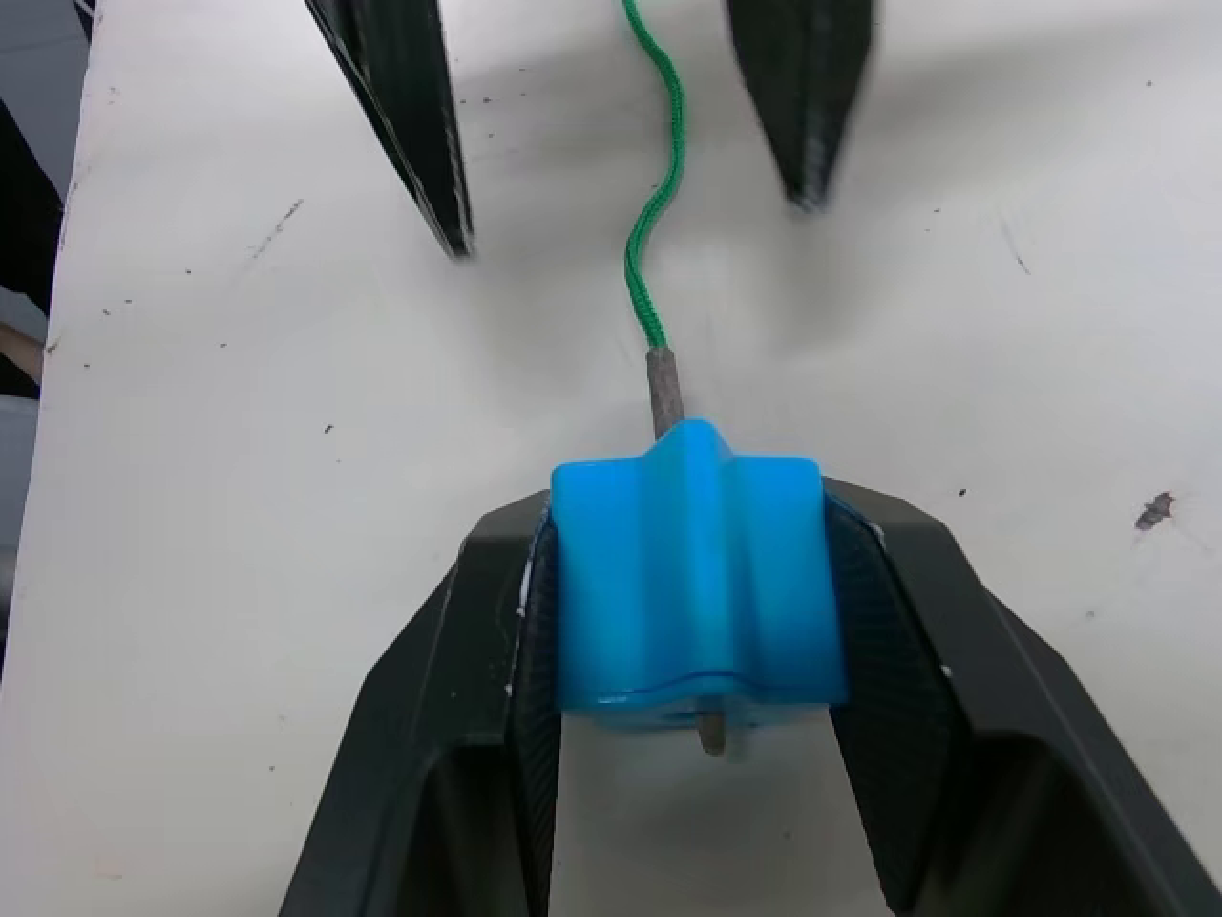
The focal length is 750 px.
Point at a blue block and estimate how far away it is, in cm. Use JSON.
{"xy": [697, 600], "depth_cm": 7.3}
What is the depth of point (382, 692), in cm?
6.3
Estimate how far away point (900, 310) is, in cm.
12.0
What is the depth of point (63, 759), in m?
0.099
